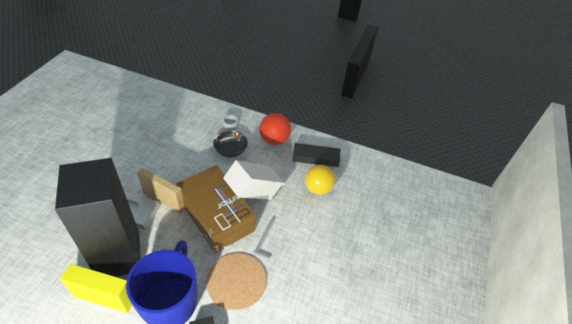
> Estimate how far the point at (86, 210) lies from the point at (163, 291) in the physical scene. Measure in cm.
roughly 19.7 centimeters
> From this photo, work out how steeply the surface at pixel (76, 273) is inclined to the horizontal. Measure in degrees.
roughly 0°
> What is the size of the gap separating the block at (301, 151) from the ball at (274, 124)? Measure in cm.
roughly 1.7 centimeters
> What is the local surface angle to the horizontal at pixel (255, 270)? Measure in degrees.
roughly 0°
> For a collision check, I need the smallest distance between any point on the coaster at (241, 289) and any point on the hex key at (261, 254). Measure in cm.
roughly 0.6 centimeters
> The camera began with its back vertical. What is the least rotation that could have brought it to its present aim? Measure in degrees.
roughly 48°
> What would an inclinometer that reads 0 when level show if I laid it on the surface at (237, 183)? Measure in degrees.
roughly 50°
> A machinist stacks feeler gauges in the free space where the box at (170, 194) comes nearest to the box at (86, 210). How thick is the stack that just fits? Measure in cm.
roughly 6.8 centimeters
